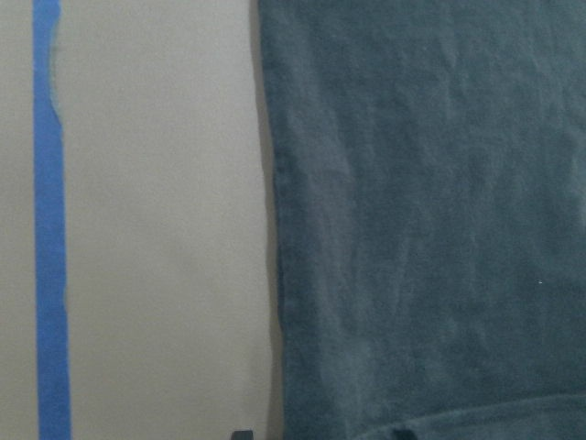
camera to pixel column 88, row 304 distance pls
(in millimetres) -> 150 mm.
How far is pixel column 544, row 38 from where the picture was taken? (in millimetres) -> 211 mm.
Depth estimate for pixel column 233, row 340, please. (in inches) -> 6.2 in.
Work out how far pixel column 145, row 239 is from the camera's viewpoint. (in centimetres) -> 15.7 cm.
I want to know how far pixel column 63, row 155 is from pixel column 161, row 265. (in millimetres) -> 54 mm.
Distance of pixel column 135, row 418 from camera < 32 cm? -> Yes.
